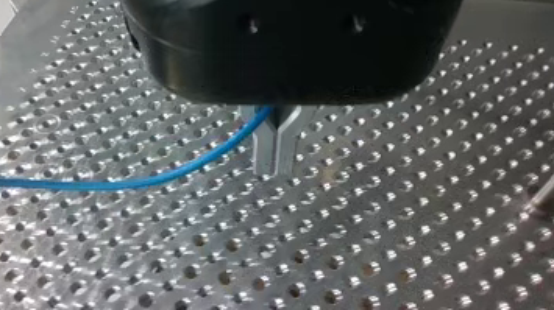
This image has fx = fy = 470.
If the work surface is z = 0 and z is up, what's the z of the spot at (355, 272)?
It's 0.0 cm up.
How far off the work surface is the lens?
The camera is at 25.3 cm.
